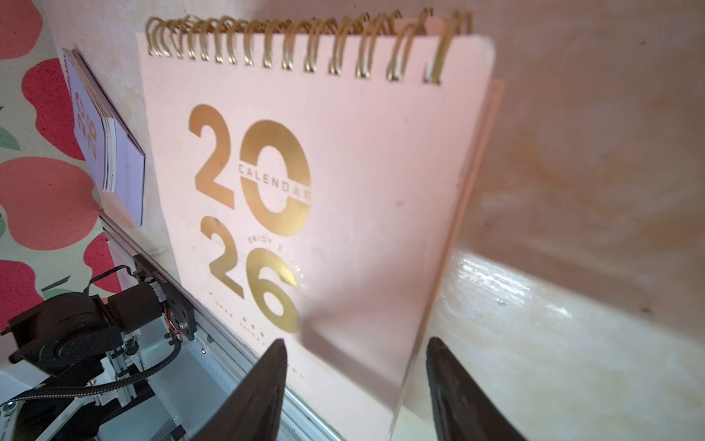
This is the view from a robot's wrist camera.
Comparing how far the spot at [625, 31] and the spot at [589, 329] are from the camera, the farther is the spot at [589, 329].
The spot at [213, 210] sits 11.7 cm from the camera.
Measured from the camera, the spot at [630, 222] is 9.0 cm away.
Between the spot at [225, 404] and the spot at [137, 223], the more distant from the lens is the spot at [137, 223].
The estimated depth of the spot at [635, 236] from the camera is 9.0 cm.
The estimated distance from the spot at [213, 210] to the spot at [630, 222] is 16.9 cm.
